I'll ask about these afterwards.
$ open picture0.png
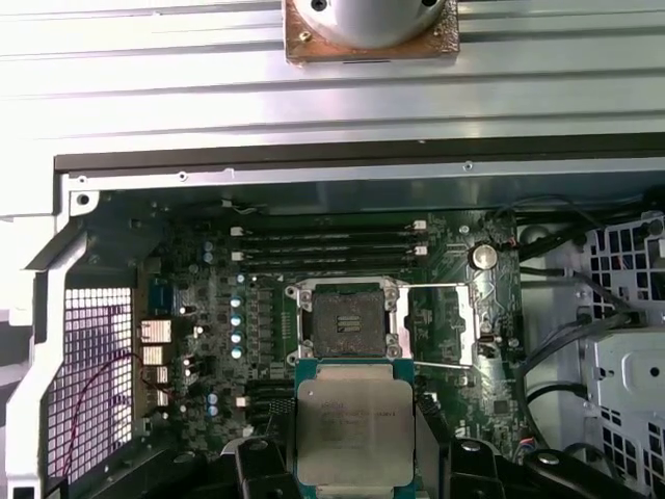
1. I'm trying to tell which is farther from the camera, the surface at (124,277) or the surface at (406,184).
surface at (124,277)
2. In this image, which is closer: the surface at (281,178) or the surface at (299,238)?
surface at (281,178)
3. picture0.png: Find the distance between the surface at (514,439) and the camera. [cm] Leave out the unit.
33.0
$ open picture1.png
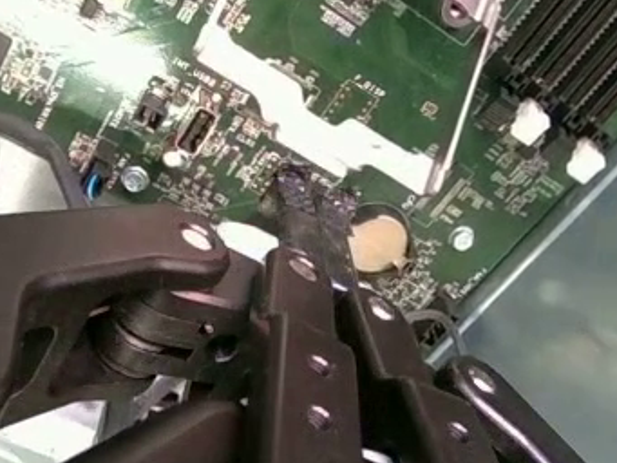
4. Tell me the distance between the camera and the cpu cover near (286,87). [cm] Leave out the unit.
19.8
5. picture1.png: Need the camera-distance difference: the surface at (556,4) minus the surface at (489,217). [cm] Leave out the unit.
-3.3
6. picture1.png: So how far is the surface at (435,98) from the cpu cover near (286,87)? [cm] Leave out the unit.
4.1
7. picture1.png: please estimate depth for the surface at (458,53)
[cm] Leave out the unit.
19.9
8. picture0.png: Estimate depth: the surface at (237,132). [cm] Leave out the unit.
37.4
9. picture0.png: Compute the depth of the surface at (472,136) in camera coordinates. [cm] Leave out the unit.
36.5
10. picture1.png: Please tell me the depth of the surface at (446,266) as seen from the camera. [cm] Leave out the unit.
23.2
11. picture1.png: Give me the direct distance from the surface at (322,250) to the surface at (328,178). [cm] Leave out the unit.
7.2
